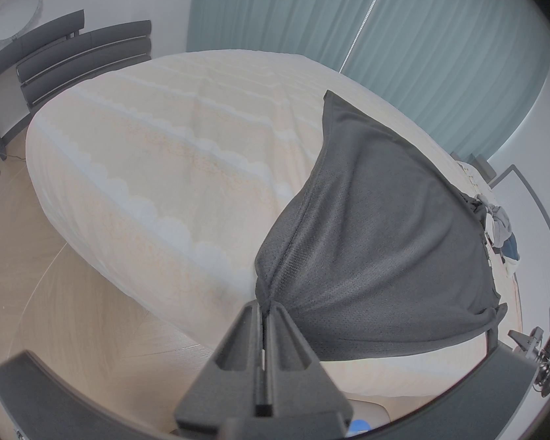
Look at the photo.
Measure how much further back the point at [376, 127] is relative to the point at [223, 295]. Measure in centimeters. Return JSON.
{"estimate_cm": 17.6}

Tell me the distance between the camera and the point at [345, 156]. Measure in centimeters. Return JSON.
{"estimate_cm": 17.8}

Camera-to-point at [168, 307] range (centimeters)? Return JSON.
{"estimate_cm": 8.9}

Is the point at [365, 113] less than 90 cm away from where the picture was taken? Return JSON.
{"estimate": true}

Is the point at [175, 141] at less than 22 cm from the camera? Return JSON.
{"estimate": true}

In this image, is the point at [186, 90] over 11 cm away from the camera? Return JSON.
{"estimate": true}

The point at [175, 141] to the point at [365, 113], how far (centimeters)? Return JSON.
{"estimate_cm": 46.5}

